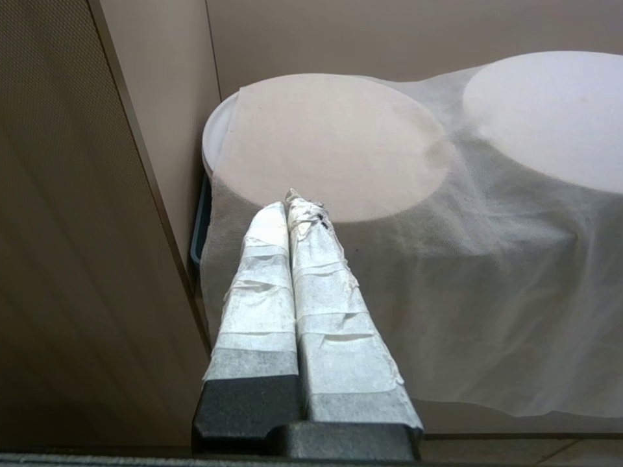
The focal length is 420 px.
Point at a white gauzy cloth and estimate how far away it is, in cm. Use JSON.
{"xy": [509, 273], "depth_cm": 34.8}
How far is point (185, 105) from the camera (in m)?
0.444
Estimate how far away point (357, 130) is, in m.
0.417
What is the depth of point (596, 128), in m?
0.377
